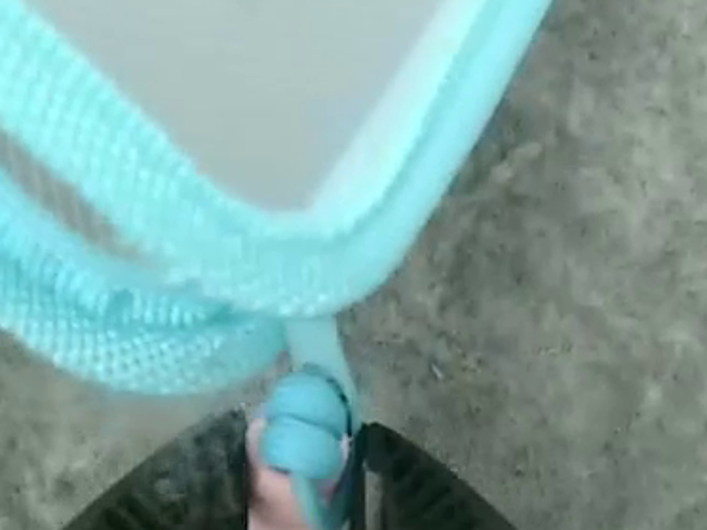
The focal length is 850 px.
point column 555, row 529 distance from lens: 17.3cm
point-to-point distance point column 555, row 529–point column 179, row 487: 9.6cm
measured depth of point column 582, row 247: 18.4cm
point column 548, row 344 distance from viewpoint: 18.0cm
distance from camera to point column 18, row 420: 16.4cm
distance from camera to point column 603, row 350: 18.1cm
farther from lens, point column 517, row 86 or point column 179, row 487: point column 517, row 86
